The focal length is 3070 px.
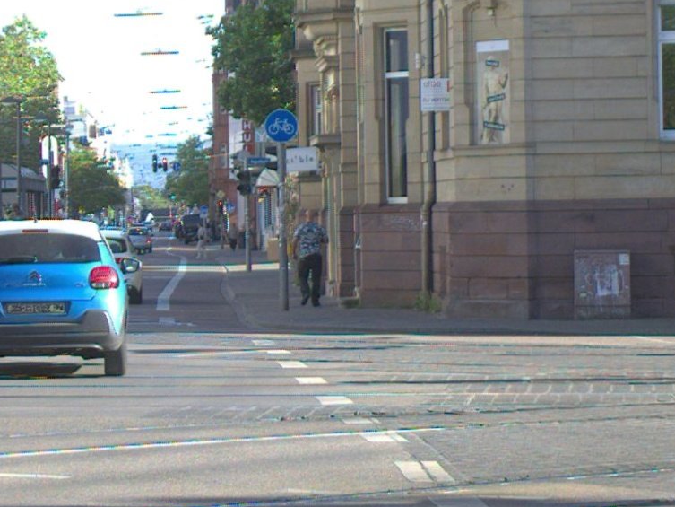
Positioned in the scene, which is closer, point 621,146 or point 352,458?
point 352,458

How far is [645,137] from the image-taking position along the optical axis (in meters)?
44.6

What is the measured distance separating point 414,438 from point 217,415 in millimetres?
3162

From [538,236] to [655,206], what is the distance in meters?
1.73

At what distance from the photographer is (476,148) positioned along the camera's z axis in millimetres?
48757

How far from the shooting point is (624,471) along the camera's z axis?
18.1 m

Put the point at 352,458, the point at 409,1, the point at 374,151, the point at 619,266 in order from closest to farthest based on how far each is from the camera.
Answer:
the point at 352,458, the point at 619,266, the point at 409,1, the point at 374,151

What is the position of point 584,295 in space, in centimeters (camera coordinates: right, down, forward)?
(355, 60, 4460)

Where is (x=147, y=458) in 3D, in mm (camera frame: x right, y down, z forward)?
(-1219, 1307, 19695)

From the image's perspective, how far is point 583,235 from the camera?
44.7m

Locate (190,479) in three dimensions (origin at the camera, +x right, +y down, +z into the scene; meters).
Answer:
(-0.85, 1.30, 17.85)

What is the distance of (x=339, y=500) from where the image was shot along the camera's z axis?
54.7 ft

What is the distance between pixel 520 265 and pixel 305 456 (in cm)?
2540

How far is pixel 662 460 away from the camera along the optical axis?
18869mm

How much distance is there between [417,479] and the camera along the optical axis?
17.7 metres

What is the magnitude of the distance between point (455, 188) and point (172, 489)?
33258mm

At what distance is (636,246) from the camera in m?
44.5

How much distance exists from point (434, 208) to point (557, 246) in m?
7.15

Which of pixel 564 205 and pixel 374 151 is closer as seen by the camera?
pixel 564 205

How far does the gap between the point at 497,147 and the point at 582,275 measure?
232 centimetres

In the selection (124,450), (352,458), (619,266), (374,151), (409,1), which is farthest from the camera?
(374,151)

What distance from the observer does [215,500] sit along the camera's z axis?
654 inches

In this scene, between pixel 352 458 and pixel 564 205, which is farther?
pixel 564 205
